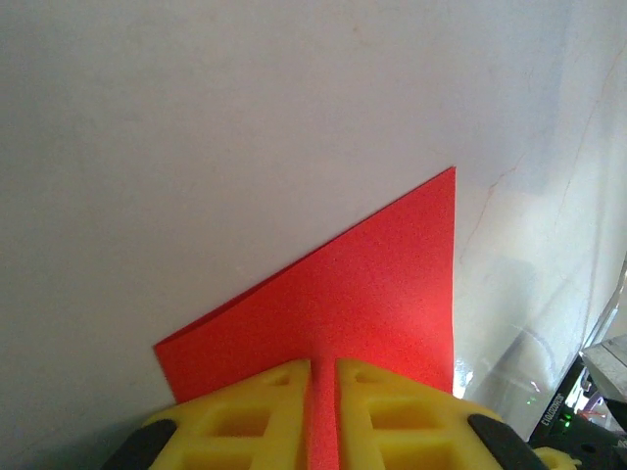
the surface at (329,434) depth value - 10.6 centimetres.
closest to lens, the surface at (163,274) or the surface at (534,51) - The surface at (163,274).
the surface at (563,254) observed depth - 24.6 centimetres.
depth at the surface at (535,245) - 19.7 centimetres.
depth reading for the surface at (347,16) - 7.4 centimetres.
